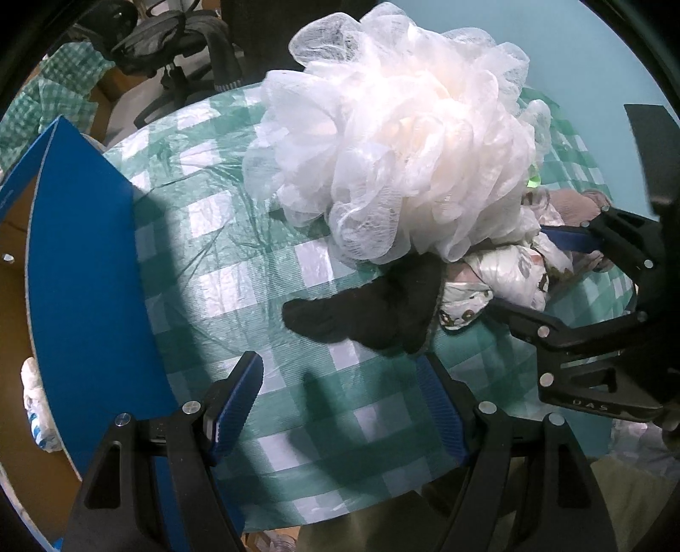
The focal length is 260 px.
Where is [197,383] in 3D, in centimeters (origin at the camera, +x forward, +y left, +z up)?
(15.3, 9.8, -6.8)

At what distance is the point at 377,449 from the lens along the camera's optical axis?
15.7 cm

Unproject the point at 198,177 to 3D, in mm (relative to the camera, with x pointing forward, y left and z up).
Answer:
(174, 112, 87)

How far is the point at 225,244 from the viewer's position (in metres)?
0.169

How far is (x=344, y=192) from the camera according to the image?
91 mm

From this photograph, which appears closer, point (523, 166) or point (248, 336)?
point (523, 166)

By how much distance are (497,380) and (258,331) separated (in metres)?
0.187

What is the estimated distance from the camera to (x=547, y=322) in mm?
103

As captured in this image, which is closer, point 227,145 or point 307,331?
point 307,331

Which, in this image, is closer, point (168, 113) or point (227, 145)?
point (227, 145)

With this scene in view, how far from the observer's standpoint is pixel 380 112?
3.11 inches

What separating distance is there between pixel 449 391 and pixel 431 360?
0.066ft

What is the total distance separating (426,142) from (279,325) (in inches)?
5.30

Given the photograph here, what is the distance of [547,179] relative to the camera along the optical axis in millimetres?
214

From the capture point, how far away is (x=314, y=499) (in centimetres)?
14.6

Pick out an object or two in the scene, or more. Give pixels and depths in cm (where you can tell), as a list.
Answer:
- checked tablecloth [238,271]: 16.8 cm
- white mesh pouf [395,140]

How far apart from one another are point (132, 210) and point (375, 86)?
20.7 centimetres

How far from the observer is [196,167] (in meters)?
0.175
